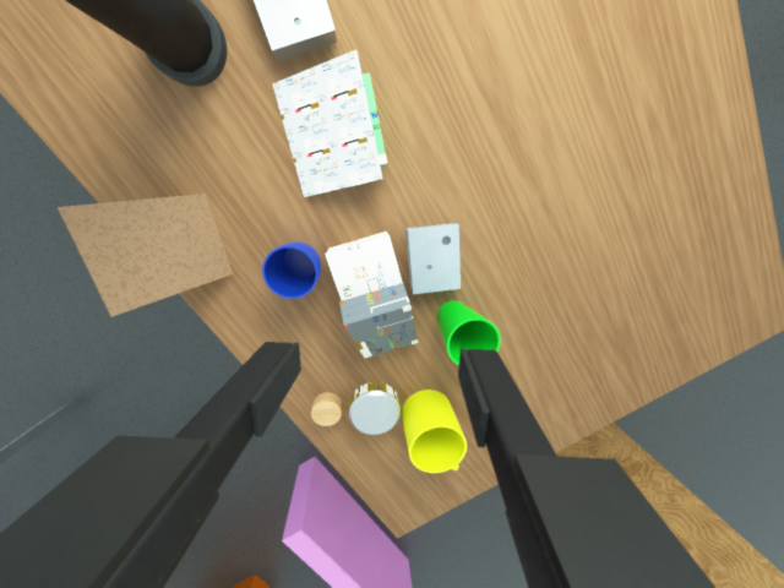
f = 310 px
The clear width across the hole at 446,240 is 14 mm.
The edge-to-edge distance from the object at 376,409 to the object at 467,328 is 131 mm.
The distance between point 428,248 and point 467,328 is 147 mm.
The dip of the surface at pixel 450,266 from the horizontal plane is 0 degrees.
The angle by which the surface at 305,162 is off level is 24 degrees.
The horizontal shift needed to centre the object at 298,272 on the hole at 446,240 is 212 mm.
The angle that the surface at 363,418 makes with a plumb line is 90 degrees.
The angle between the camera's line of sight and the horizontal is 72 degrees.
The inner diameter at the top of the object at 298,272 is 62 mm.
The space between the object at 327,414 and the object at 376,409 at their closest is 13 mm.
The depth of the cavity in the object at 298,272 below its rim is 74 mm.
